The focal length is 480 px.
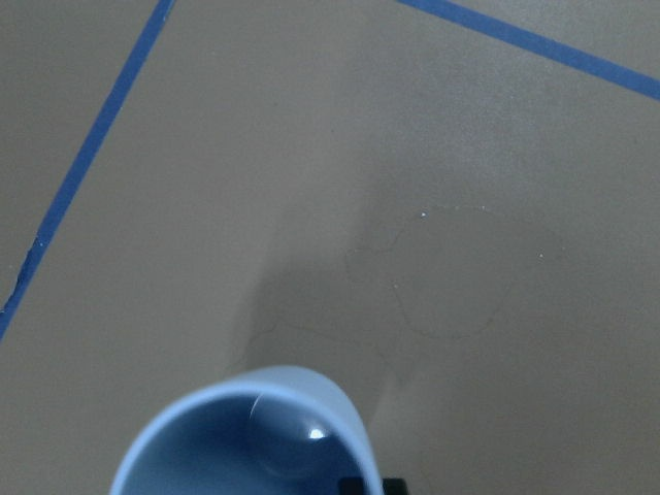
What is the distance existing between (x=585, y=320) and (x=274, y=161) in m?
0.177

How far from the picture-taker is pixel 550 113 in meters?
0.245

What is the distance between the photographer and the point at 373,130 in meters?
0.252

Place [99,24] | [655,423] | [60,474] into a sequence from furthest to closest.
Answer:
[99,24] > [60,474] > [655,423]

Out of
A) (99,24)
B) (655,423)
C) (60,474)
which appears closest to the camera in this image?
(655,423)

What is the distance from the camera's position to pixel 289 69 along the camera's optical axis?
25.9 cm

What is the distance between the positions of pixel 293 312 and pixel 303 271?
2.2 cm

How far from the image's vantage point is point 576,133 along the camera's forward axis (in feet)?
0.798

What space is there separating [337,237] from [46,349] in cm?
16.7

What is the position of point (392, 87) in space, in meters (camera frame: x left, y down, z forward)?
(-0.033, -0.085, 0.253)

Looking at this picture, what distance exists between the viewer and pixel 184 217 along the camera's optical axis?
256 millimetres

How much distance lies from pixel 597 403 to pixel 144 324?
23.1 centimetres

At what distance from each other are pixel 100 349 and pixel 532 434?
224mm

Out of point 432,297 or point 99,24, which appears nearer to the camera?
point 432,297

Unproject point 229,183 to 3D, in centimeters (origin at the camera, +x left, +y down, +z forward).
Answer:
(5.4, -3.4, 25.6)

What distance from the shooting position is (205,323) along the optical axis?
24.9cm

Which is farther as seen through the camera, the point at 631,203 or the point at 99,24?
the point at 99,24

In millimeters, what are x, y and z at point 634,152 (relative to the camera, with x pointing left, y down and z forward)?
(-154, -47, 240)

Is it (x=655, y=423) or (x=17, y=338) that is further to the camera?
(x=17, y=338)

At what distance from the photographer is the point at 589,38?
0.812 ft

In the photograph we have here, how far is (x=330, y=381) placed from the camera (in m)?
0.240

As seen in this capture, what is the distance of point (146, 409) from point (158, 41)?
0.201 meters

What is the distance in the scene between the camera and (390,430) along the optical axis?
0.774 ft
